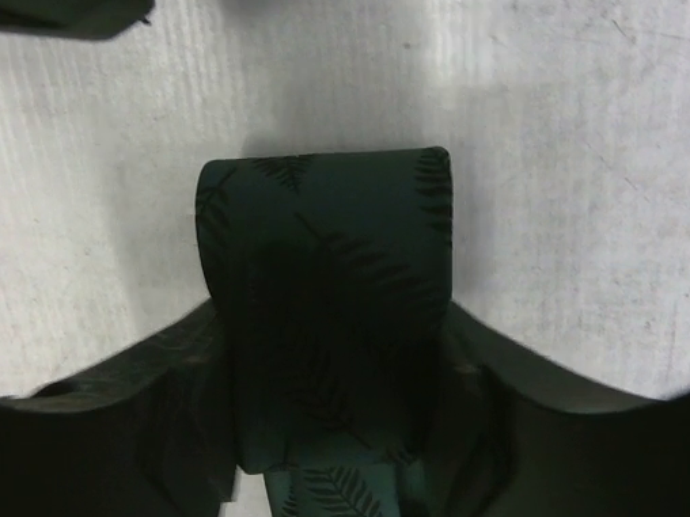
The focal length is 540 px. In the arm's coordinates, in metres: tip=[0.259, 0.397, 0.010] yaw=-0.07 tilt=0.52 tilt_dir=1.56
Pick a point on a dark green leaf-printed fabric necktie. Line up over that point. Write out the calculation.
Dark green leaf-printed fabric necktie: at (326, 249)
Going straight down, the gripper lands at: (320, 279)
Error right in the image ≈ 0.003 m
Error up in the image ≈ 0.026 m
Image right, in the arm's axes = (cos(yaw), sin(yaw)) = (cos(-0.07), sin(-0.07)) = (0.998, -0.070)
Image up, in the arm's axes = (-sin(yaw), cos(yaw)) = (0.070, 0.998)
Move = error right · image right + error up · image up = 0.003 · (0.998, -0.070) + 0.026 · (0.070, 0.998) = (0.005, 0.026) m
Goal = tip + move = (0.259, 0.397) + (0.005, 0.026) = (0.264, 0.423) m
Distance to move = √(0.005² + 0.026²) = 0.026 m
Lined up to begin with (within 0.02 m)? 0.026 ≥ 0.02, so no
